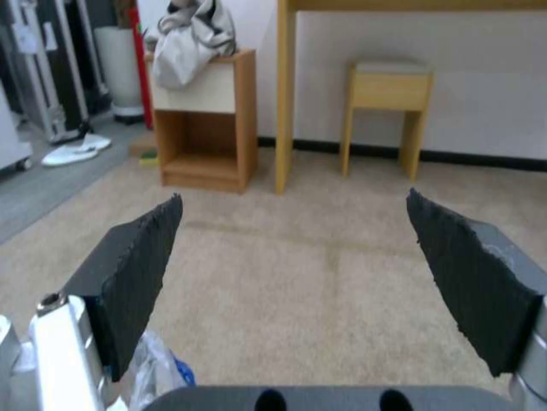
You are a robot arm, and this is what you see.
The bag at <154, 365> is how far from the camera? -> 34 cm.
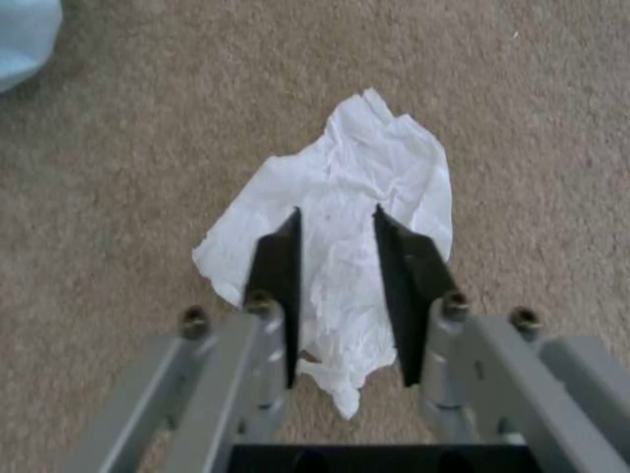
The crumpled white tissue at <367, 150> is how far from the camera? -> 17 cm.
